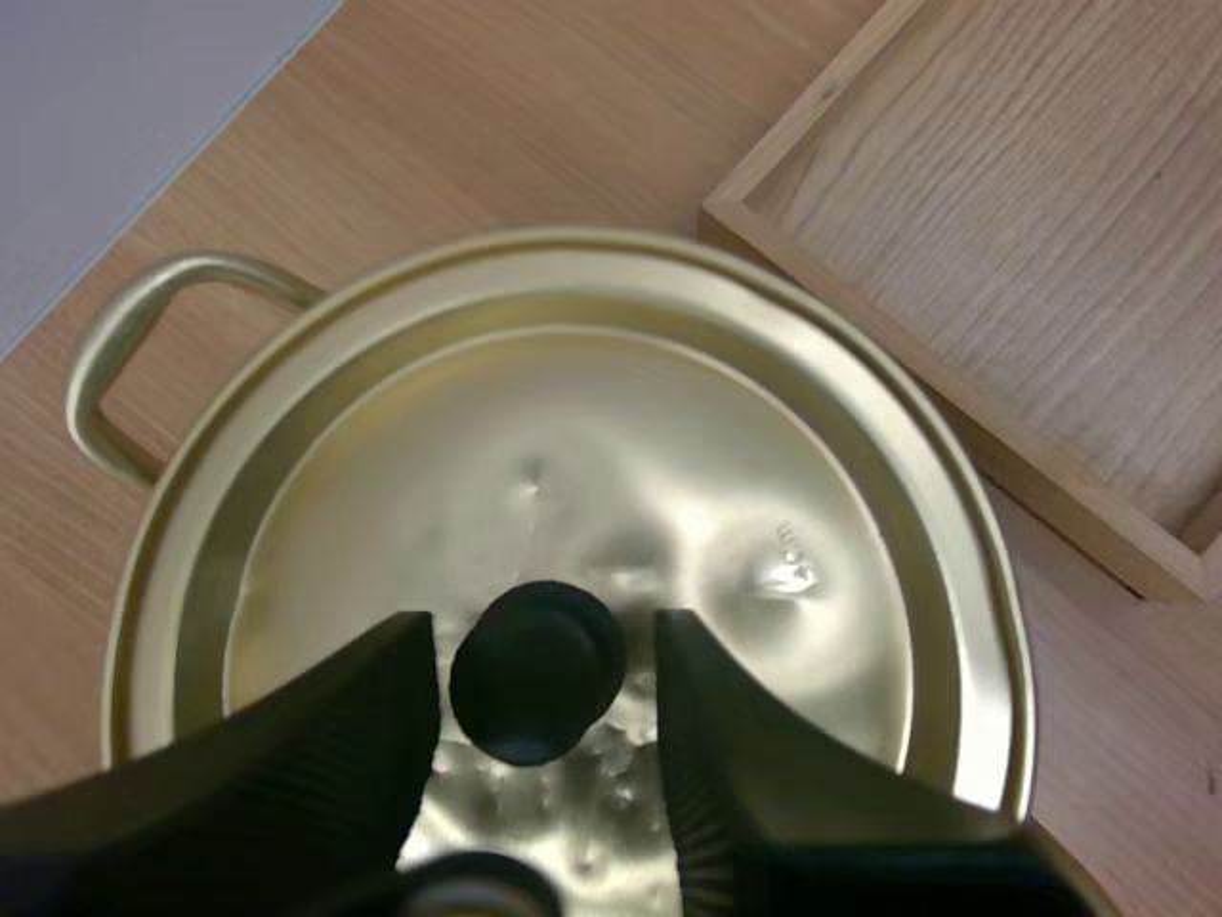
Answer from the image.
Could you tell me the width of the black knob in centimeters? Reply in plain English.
3.0 centimeters, roughly.

